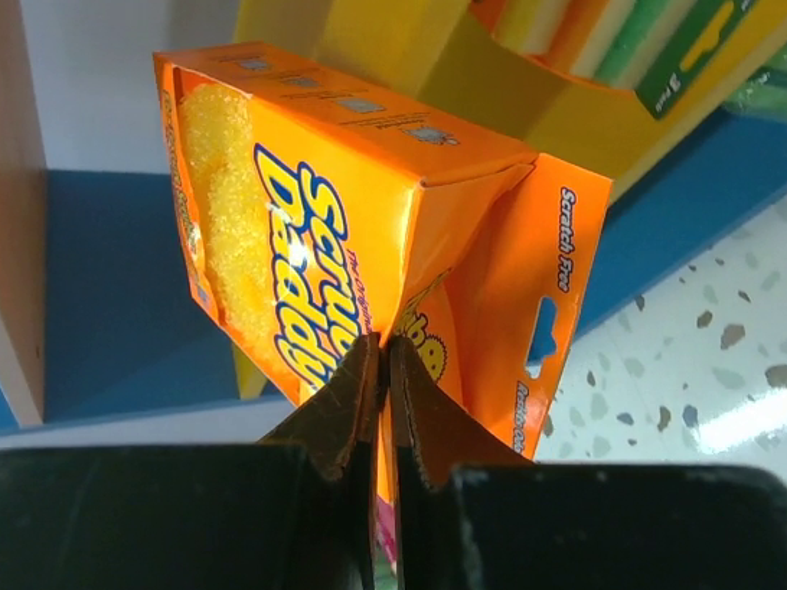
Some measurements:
Turn this photo 90° to the right: does the yellow sponge end up below or above the orange pack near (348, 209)?
above
Approaching the yellow sponge to sweep it apart from the orange pack: come at it from the right or left, in camera terms?
right
